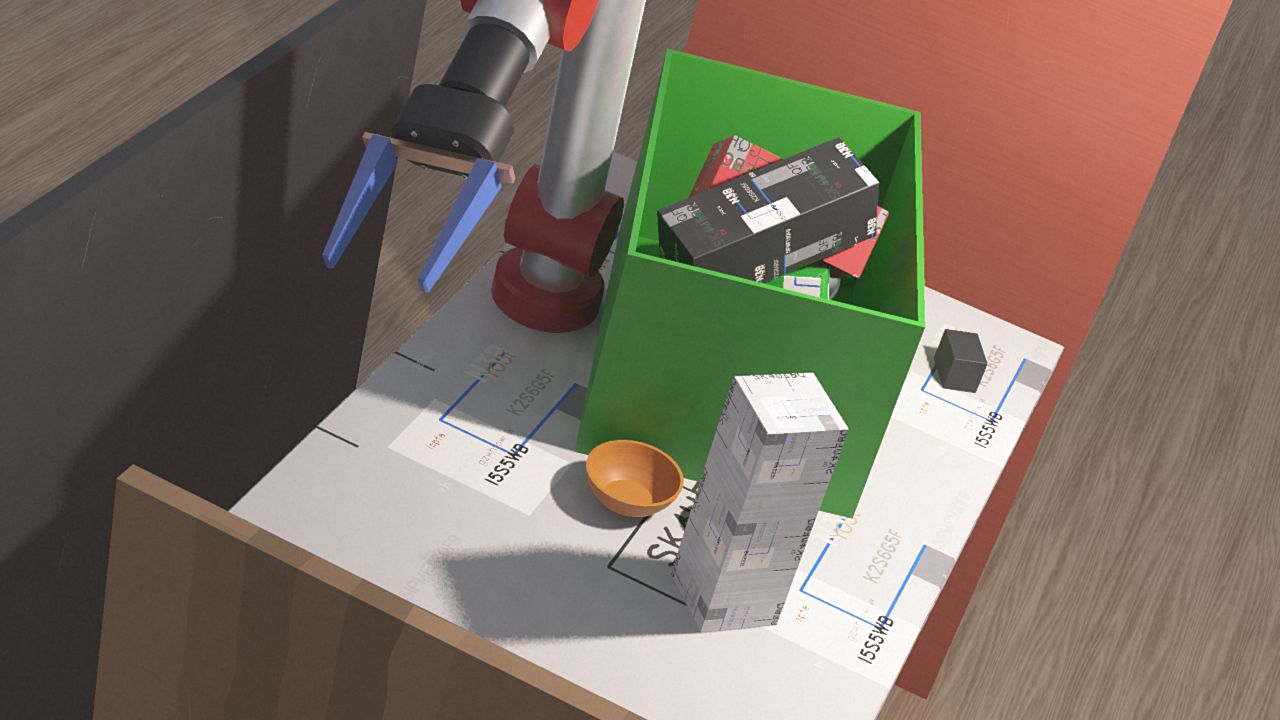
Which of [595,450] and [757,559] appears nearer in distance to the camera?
[757,559]

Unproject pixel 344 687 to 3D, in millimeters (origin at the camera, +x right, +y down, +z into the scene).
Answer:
(-217, 240, 1529)

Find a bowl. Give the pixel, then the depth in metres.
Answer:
(633,477), 1.862 metres

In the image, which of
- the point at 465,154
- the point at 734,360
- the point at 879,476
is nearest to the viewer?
the point at 465,154

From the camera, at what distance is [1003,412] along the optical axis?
208.3 centimetres

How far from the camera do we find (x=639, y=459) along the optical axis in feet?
6.113

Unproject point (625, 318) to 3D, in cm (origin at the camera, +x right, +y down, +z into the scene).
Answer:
(-1.2, -3.6, 179.2)

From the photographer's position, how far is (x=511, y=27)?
5.218 feet

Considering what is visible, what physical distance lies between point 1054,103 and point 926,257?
0.260m

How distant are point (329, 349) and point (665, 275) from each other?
0.853m

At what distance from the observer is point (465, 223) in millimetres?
1512

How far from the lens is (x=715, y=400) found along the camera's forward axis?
183.3 centimetres

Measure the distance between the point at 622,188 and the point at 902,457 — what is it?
1.553 ft

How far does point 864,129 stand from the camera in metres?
2.086

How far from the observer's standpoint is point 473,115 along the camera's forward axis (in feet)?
5.056

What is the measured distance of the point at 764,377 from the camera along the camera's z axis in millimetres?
1661

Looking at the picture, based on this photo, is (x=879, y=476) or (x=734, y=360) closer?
(x=734, y=360)

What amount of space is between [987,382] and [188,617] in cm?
90.4
